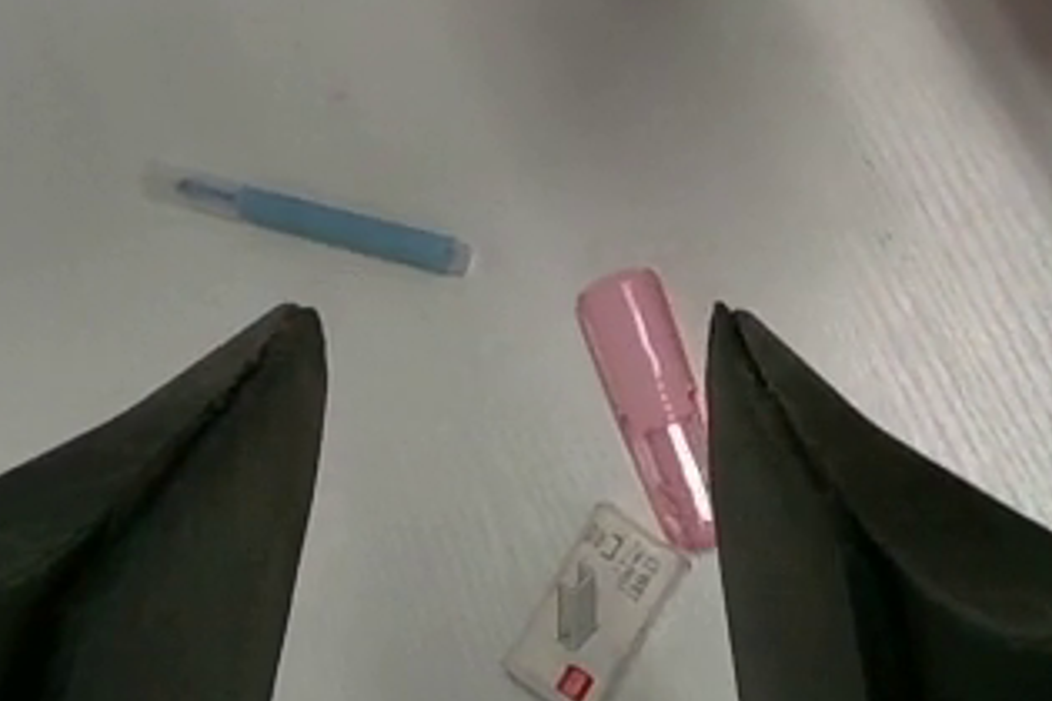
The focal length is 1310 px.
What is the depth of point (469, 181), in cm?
43.3
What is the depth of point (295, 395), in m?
0.137
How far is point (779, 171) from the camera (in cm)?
41.4
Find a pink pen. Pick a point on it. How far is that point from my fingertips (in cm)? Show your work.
Where the fingertips would meet: pixel (513, 338), depth ≈ 14.9 cm
Pink pen: pixel (629, 332), depth ≈ 39.8 cm
Forward = object depth − fingertip depth = 39.8 − 14.9 = 24.9 cm
Right of the fingertips ≈ 2.5 cm
Down from the fingertips ≈ 2.6 cm
Distance = √(forward² + right² + down²) = √(24.9² + 2.5² + 2.6²) = 25.2 cm
